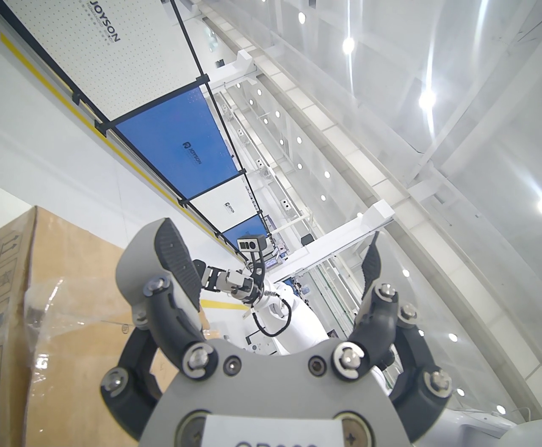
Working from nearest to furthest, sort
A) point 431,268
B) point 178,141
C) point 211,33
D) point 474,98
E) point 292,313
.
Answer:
point 292,313 < point 178,141 < point 474,98 < point 431,268 < point 211,33

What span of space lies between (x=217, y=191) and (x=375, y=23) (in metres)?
7.98

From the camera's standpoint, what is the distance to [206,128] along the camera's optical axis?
2.35 m

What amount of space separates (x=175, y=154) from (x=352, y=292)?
9333 millimetres

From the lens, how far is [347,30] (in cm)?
712.4

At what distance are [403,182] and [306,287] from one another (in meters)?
6.20

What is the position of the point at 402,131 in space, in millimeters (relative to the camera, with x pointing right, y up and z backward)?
(4672, 3430, -7373)

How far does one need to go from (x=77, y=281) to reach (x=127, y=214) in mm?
1823

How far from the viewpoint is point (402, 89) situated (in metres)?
6.55

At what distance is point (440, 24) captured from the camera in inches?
184.37

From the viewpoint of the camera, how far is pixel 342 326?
359.57 inches

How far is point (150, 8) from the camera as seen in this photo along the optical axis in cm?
134.0

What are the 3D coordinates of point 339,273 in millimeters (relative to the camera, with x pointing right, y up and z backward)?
(3017, -2432, -9746)

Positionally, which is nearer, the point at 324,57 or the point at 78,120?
the point at 78,120

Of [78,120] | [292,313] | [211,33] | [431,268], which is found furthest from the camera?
[211,33]

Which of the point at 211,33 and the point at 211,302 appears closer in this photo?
the point at 211,302

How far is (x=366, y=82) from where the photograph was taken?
7510mm

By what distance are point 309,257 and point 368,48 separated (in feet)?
25.89

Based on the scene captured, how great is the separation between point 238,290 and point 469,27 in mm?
7895

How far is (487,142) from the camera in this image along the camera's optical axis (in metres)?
5.29

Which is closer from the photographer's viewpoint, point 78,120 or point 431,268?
point 78,120

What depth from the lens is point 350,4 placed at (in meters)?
6.50

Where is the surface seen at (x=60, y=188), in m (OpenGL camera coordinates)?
(-1.270, 0.206, -1.108)
